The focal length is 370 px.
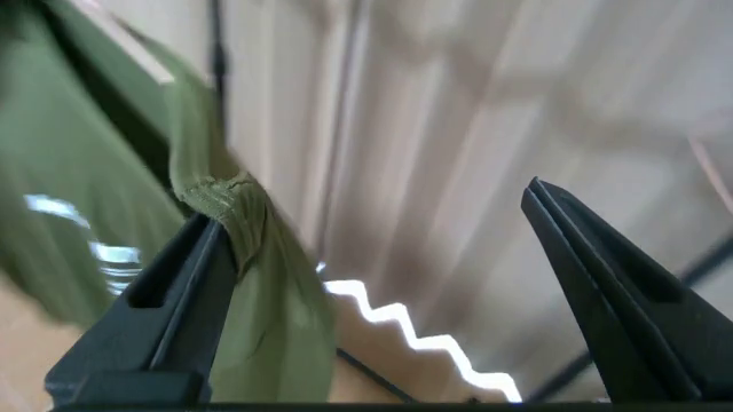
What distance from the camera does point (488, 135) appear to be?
675 millimetres

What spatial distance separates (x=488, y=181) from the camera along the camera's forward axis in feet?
2.420

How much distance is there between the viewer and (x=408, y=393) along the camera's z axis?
1.004 meters

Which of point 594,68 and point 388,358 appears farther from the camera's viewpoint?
point 388,358

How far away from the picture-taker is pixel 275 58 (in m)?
0.761

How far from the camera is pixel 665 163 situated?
582mm

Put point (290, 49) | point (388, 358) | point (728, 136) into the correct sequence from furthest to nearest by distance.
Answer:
point (388, 358)
point (290, 49)
point (728, 136)

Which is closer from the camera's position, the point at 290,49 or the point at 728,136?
the point at 728,136

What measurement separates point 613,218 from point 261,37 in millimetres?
756

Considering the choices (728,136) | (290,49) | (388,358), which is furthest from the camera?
(388,358)

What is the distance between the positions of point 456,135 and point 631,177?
0.300 m

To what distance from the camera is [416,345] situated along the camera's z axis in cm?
109.1

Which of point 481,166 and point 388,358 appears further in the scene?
point 388,358

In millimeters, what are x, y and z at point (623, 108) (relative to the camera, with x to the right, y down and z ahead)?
(394, -151, 555)

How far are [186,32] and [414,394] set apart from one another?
1060 millimetres

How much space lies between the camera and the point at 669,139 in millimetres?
556

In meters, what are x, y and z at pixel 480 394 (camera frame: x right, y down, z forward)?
(0.328, 0.524, 1.035)

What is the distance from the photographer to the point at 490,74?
1.983ft

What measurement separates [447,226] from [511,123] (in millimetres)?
295

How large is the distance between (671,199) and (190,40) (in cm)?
99.5

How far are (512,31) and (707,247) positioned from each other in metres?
0.519

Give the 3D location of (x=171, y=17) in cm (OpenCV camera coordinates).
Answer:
(-42.0, -41.6, 80.3)

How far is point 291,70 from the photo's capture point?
76.4 cm
